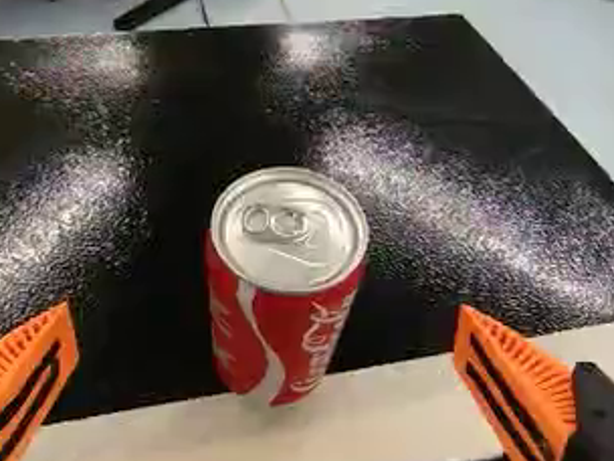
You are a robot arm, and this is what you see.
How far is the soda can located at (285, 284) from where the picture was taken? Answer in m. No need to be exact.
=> 0.16 m
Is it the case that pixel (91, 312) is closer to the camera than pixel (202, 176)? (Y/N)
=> Y
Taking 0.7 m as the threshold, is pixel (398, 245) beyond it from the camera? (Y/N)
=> N
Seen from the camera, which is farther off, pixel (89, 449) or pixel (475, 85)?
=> pixel (475, 85)
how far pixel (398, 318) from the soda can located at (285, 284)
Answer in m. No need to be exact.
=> 0.13 m
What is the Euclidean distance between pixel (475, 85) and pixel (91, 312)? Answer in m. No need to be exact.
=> 0.35 m
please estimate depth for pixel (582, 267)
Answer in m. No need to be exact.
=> 0.31 m
